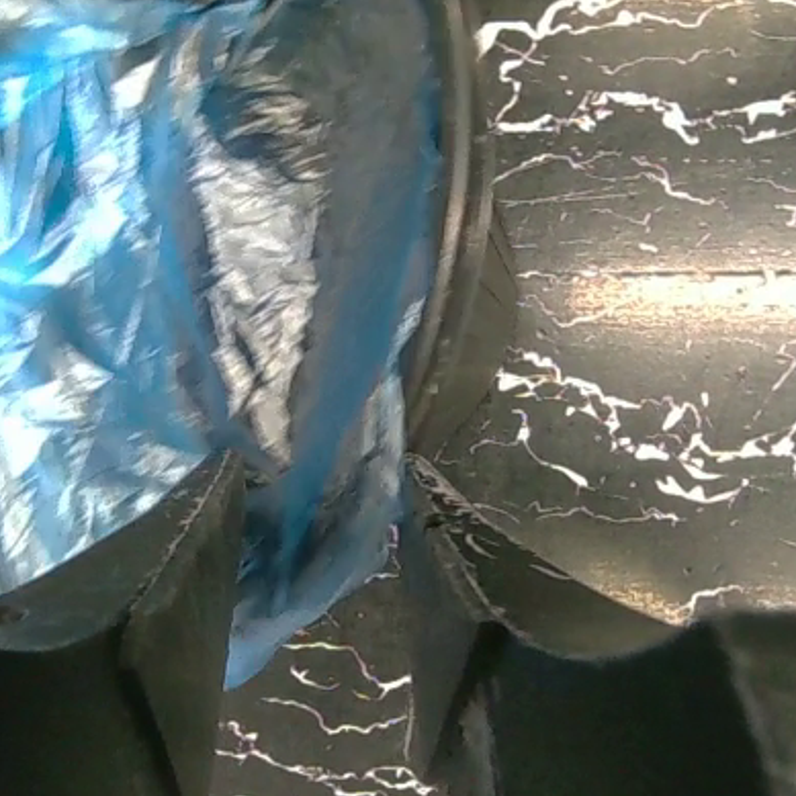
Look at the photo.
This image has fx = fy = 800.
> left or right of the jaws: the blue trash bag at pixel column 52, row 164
In this image, the blue trash bag at pixel column 52, row 164 sits on the gripper's left.
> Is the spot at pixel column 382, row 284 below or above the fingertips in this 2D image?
The spot at pixel column 382, row 284 appears above the fingertips in the 2D image.
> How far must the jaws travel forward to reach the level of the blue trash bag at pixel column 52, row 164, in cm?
Moving straight along its axis, the tool tip reaches the level of the blue trash bag at pixel column 52, row 164 after 6.4cm.
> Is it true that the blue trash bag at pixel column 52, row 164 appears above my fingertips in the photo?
Yes.
